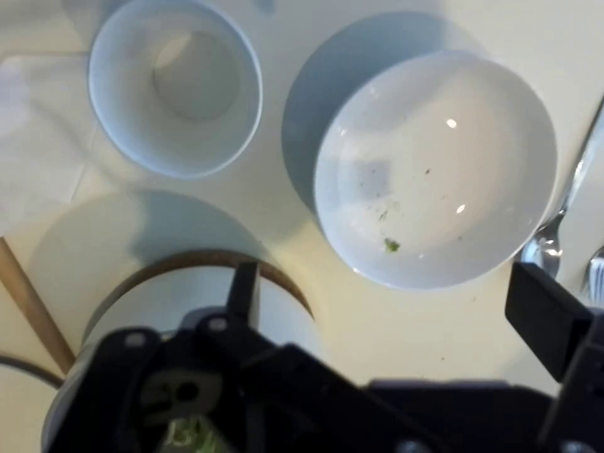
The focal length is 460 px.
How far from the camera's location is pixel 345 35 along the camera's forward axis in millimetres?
337

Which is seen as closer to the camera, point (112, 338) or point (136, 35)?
point (112, 338)

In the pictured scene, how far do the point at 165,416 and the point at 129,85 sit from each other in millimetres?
226

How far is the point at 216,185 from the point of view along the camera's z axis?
1.197ft

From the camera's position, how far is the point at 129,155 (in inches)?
9.41

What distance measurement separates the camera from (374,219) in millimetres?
384

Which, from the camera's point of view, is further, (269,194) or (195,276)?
(269,194)

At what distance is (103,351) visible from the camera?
10.3cm

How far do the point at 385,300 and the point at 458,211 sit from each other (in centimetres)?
10.3

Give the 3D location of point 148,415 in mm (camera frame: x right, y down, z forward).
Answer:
(-34, 42, 103)

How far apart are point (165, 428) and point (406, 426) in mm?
66

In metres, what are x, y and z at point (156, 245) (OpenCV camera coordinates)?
(-0.119, 0.016, 0.376)

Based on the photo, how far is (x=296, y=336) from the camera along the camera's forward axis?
1.060 feet

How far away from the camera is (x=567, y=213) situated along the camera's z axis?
0.413m

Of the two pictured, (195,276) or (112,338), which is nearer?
(112,338)

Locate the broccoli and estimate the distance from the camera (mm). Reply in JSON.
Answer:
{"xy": [194, 434], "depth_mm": 397}

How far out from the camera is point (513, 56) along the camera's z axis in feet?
1.174

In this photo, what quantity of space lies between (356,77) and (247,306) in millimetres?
266
